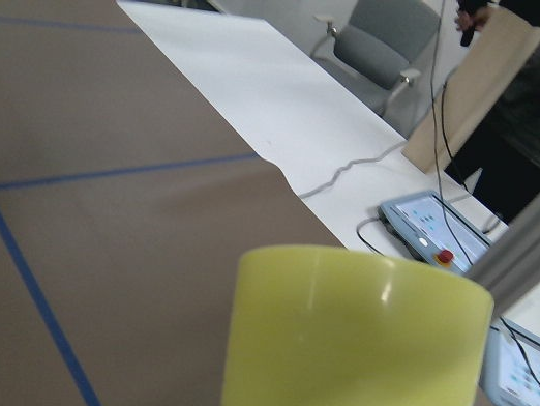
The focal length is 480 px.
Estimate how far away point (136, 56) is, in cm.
85.9
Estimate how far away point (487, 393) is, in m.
0.70
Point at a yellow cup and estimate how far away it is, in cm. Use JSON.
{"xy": [355, 347], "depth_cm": 11.3}
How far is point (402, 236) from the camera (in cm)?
92.3
